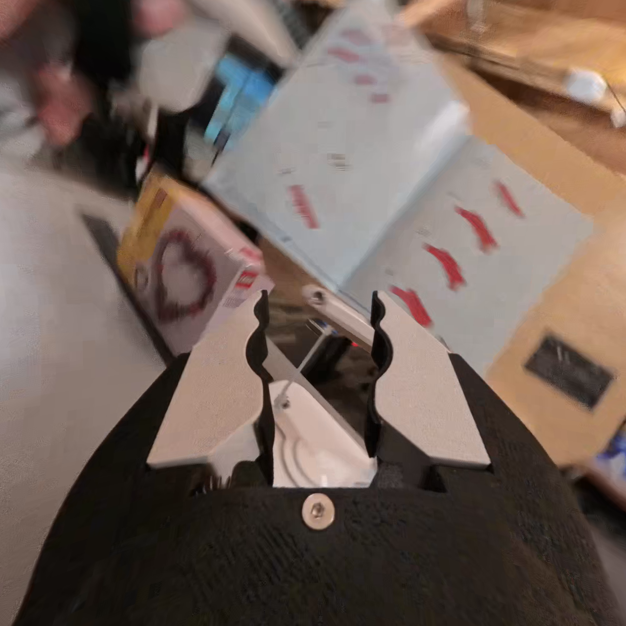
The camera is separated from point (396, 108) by 21 cm.
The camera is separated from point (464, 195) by 22 cm.
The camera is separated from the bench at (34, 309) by 28 cm.
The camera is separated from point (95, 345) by 28 cm.
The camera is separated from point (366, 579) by 4 cm.
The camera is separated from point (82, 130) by 282 cm.
